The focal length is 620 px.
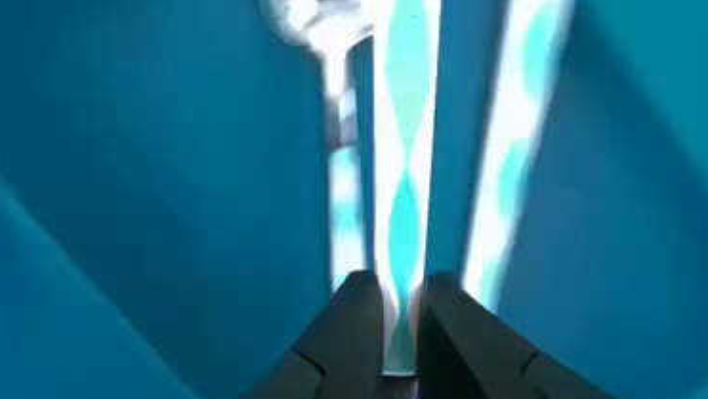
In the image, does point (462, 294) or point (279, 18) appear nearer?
point (462, 294)

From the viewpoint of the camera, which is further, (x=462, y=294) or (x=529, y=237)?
(x=529, y=237)

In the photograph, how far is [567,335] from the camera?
19.7 cm

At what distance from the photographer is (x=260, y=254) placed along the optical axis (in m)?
0.182

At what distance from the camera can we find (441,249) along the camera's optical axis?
0.619 feet

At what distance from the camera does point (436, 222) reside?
188 mm

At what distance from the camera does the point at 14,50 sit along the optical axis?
168mm

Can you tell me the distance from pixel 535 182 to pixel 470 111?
0.099ft

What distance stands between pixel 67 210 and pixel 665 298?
7.30 inches

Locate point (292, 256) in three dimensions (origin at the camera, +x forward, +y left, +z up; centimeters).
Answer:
(18.3, 1.8, -1.7)

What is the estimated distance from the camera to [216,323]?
7.18 inches

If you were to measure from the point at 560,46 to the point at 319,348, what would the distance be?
14.4 centimetres

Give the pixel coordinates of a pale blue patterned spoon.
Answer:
[409, 75]

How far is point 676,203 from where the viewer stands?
19.6 cm

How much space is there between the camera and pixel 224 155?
0.583 ft

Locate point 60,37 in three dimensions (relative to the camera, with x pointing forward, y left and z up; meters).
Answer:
(0.169, 0.083, 0.046)

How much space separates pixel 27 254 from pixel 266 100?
0.079 m
